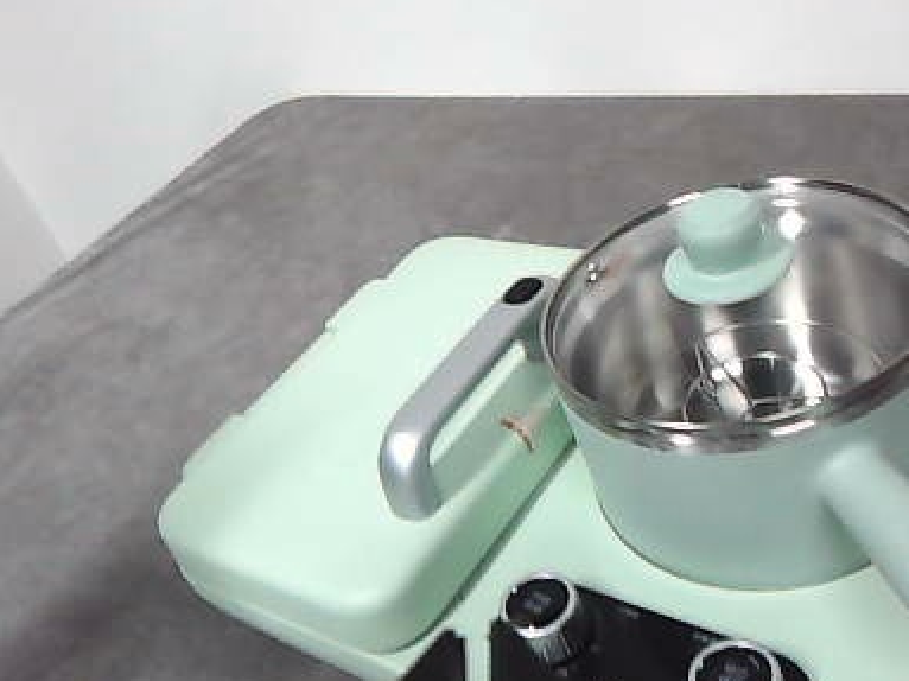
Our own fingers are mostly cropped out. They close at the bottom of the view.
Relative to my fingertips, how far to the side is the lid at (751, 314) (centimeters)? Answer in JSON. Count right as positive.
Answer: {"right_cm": 11.1}
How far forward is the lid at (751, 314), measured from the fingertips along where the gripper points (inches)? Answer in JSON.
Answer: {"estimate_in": 12.1}
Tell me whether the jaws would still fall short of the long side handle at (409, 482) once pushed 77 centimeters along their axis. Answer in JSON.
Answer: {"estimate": false}
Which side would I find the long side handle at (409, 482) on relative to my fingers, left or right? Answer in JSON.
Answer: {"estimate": "left"}
